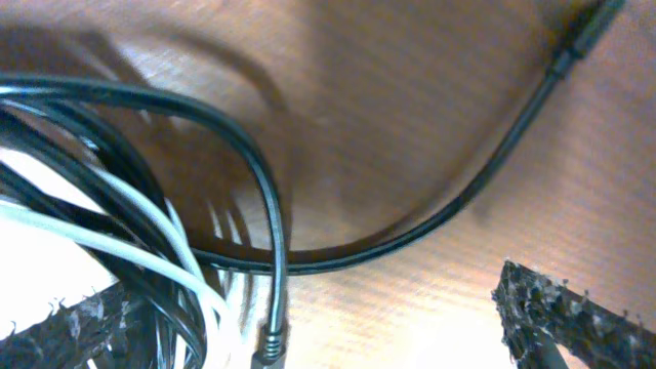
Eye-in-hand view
Input: Which of point (481,257) and point (51,147) is at the front, depth-wise?
Output: Point (51,147).
Input: Which of point (544,211) and point (408,72) is at the front, depth-wise?
Output: Point (408,72).
Input: Point (326,322) from point (408,72), distance? A rough figure will do.
Output: Roughly 9 centimetres.
Input: How far does the camera sit from point (326,322)? A rough figure will do.
Output: Roughly 12 centimetres.
Input: Depth to point (391,244), please. A rough figure will do.
Output: Roughly 11 centimetres.
